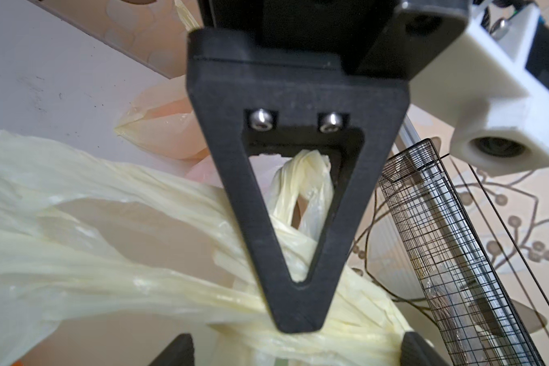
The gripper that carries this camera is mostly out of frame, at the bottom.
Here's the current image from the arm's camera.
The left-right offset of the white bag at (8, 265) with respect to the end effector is 91 mm left.
